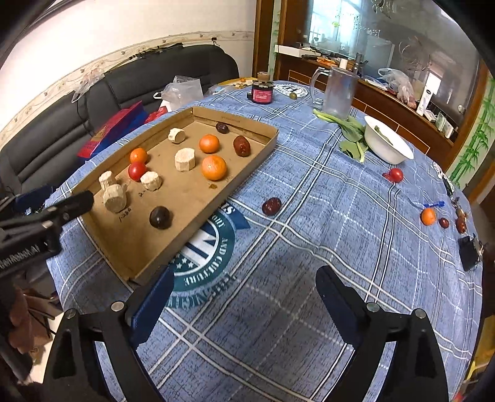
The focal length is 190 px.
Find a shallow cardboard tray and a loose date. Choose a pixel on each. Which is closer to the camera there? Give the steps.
Shallow cardboard tray: at (185, 228), depth ≈ 18.8 cm
Loose date: at (271, 206), depth ≈ 23.1 cm
Compare the depths: 18.8 < 23.1
Closer to the camera: shallow cardboard tray
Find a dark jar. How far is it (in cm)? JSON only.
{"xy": [261, 91], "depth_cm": 41.8}
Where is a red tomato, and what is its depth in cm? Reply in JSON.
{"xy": [136, 171], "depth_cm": 24.3}
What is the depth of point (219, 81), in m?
1.082
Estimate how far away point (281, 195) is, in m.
0.258
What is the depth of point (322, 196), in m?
0.259
